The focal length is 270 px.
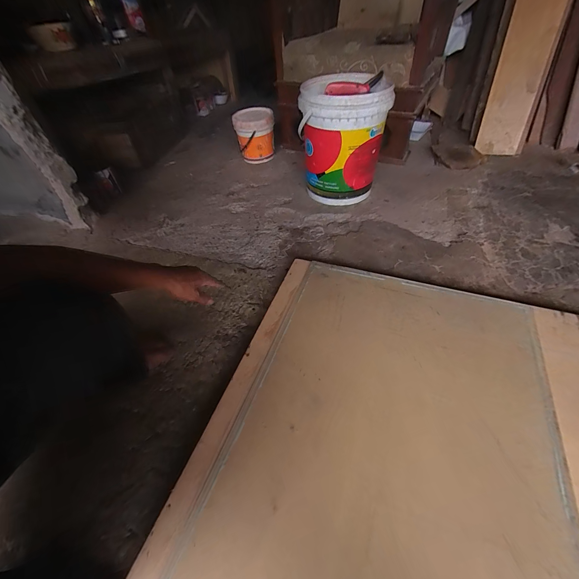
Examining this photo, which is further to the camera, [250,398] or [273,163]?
[273,163]

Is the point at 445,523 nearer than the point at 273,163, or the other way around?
the point at 445,523

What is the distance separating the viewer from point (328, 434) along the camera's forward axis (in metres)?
0.495

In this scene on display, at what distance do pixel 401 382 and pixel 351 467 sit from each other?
0.191 m

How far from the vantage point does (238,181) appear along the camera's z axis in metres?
1.266

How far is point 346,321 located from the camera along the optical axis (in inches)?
25.45

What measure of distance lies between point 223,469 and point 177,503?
8.1 centimetres

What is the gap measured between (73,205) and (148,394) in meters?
0.795

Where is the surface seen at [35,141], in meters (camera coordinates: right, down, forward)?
(-0.786, -0.456, 0.843)

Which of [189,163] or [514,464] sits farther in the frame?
[189,163]

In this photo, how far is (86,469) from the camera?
1.714 ft

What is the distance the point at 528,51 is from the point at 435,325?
4.291ft

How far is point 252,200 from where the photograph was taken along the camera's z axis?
114.7 centimetres

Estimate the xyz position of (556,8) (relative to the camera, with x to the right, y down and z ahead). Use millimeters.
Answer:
(1005, -1057, 1025)

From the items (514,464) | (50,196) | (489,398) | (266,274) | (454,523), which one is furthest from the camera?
(50,196)

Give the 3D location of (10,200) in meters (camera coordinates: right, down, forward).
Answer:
(-1.085, -0.348, 1.062)

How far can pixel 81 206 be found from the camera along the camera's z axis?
40.05 inches

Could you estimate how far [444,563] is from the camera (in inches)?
14.89

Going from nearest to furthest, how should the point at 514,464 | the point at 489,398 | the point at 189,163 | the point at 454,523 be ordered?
the point at 454,523, the point at 514,464, the point at 489,398, the point at 189,163

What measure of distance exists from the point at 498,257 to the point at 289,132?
111.0 centimetres

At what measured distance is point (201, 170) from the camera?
1.359 metres

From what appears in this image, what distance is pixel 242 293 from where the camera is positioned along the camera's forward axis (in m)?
0.795

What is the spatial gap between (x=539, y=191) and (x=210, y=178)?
1.390m
